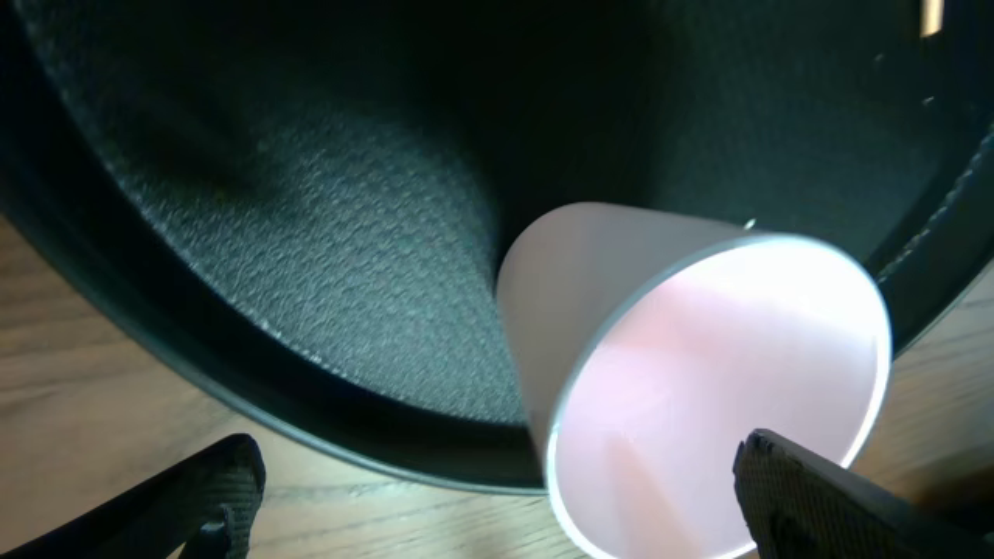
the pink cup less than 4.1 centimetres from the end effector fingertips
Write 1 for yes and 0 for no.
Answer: 0
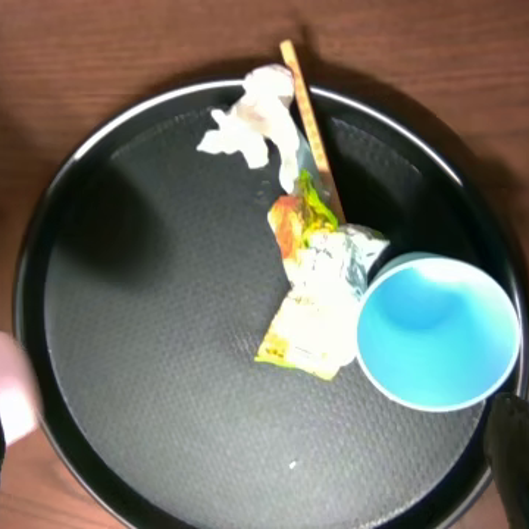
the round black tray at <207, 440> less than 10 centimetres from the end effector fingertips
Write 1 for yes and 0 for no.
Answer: 0
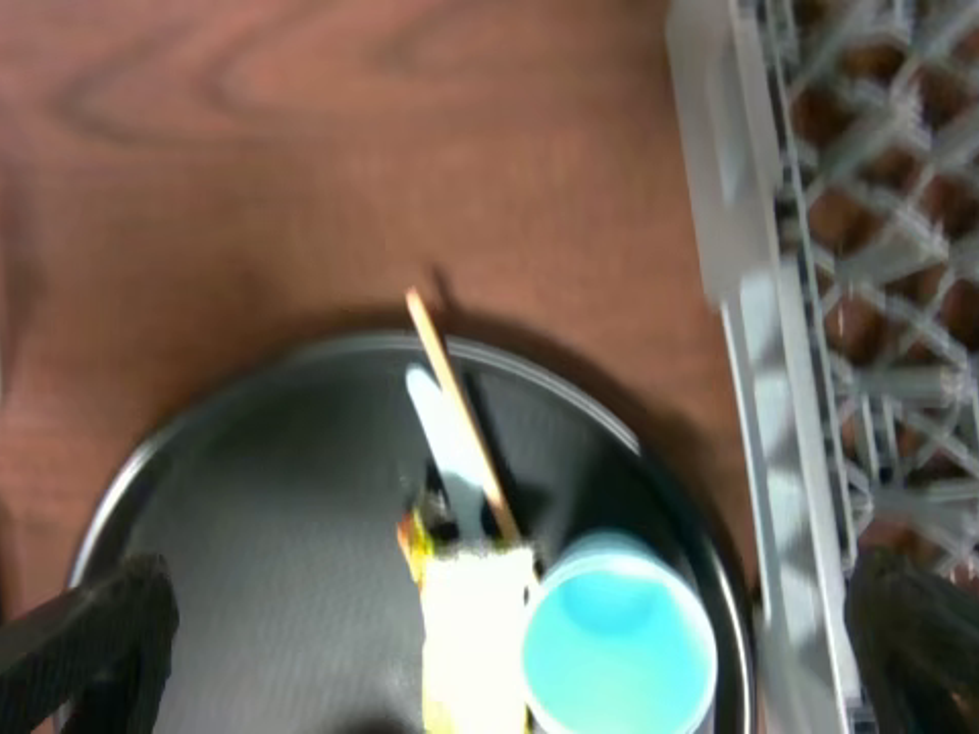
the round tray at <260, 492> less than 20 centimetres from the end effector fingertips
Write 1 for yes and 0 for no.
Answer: 0
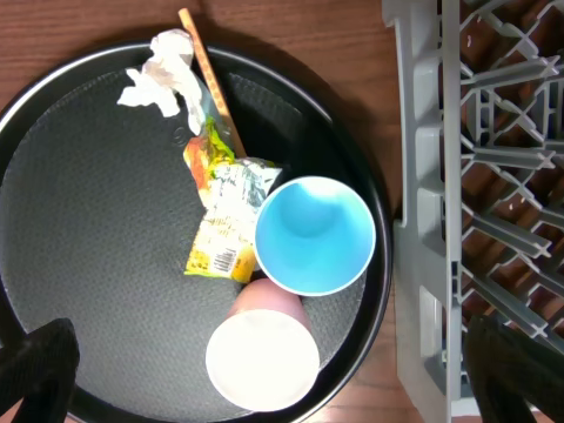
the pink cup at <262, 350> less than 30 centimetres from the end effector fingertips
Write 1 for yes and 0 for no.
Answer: 1
